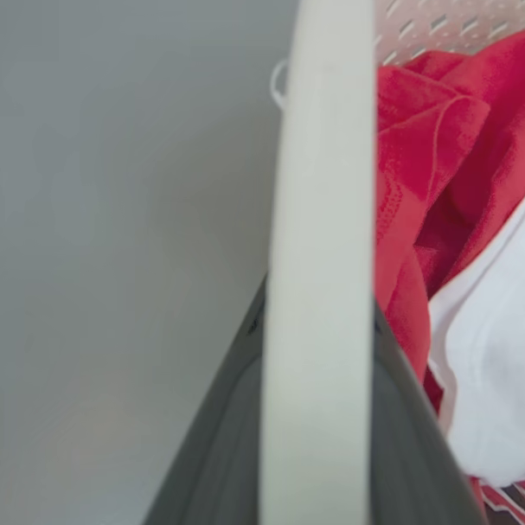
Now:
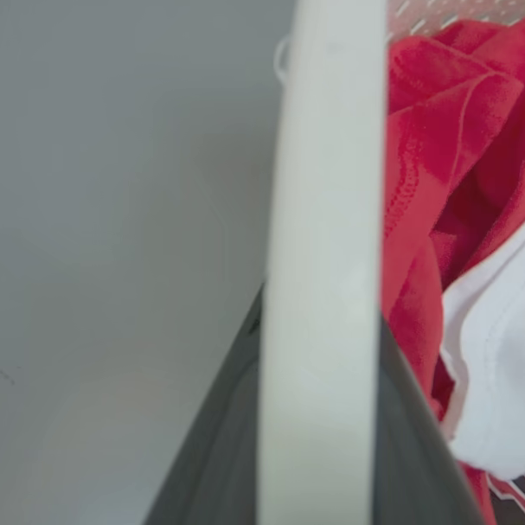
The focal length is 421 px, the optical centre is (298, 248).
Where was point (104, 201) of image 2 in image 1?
[54, 136]
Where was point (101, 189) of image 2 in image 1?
[50, 118]
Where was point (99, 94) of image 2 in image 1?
out of view
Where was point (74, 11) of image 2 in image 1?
out of view
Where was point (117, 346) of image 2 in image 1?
[77, 362]
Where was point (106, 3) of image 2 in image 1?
out of view
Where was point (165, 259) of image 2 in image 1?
[151, 227]
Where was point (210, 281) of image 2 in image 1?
[221, 261]
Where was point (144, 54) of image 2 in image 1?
out of view
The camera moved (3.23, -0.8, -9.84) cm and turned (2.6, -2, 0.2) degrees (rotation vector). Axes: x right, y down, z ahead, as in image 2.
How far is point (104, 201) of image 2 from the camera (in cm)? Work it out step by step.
Match in image 1: (54, 136)
Lens distortion: small
With the camera's turn undone = (54, 136) rotated by (-2.6, 2, -0.2) degrees = (75, 159)
Disparity in y = 159 - 201 = -42 px
Pixels from centre = 159 - 248 = -89 px
Depth = (focal length · move down - pixels from centre · move ahead) / disparity = (421 · (-0.8) - (-89) · (-9.84)) / (-42) = (-336.8 - 875.76) / (-42) = -1212.56 / (-42) = 28.9 cm
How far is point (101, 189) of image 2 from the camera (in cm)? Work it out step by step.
Match in image 1: (50, 118)
Lens distortion: small
With the camera's turn undone = (50, 118) rotated by (-2.6, 2, -0.2) degrees = (72, 142)
Disparity in y = 142 - 189 = -47 px
Pixels from centre = 142 - 248 = -106 px
Depth = (focal length · move down - pixels from centre · move ahead) / disparity = (421 · (-0.8) - (-106) · (-9.84)) / (-47) = (-336.8 - 1043.04) / (-47) = -1379.84 / (-47) = 29.4 cm
